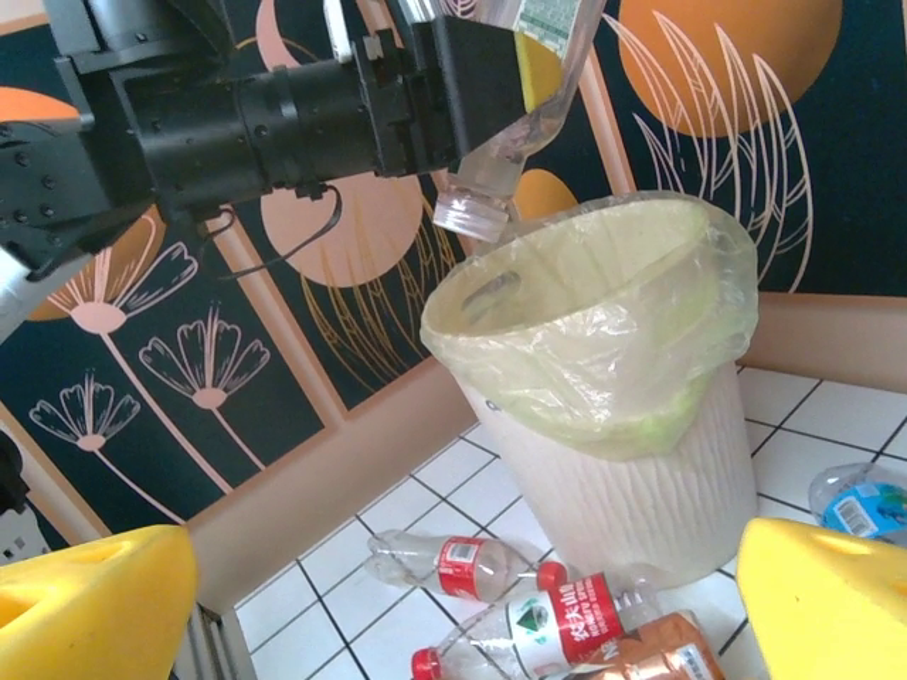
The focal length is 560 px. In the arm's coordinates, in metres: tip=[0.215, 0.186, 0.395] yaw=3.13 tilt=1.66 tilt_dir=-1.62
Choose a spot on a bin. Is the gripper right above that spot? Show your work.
Bin: at (624, 425)
Where the gripper would land: below the image
Offset right in the image ≈ 0.059 m
Offset up in the image ≈ 0.263 m
Image right, in the arm's axes = (cos(yaw), sin(yaw)) = (cos(3.13), sin(3.13)) = (-1.000, 0.012)
Image up, in the arm's axes = (-sin(yaw), cos(yaw)) = (-0.012, -1.000)
Move = offset right × image right + offset up × image up = 0.059 × (-1.000, 0.012) + 0.263 × (-0.012, -1.000) = (-0.062, -0.262) m
Goal = tip + move = (0.215, 0.186) + (-0.062, -0.262) = (0.153, -0.076) m
Distance to move = √((-0.062)² + (-0.262)²) = 0.269 m
Lined up (within 0.02 m)? 0.269 ≥ 0.02, so no
